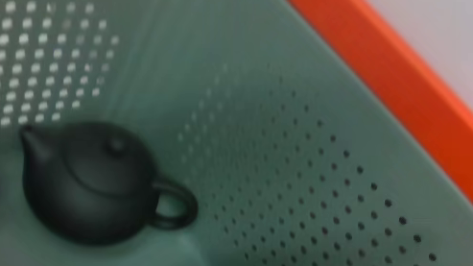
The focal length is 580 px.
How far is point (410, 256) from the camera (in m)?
0.27
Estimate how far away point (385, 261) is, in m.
0.28
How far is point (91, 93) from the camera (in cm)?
35.3
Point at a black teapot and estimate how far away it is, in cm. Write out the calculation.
Location: (95, 187)
Edge pixels: (24, 187), (168, 179)
Apparent size = √((168 - 24)² + (187 - 179)²) = 144 px
Physical size ≈ 8.2 cm
Distance from the camera = focal length × physical size / apparent size = 580 × 8.2 / 144 = 33.0 cm
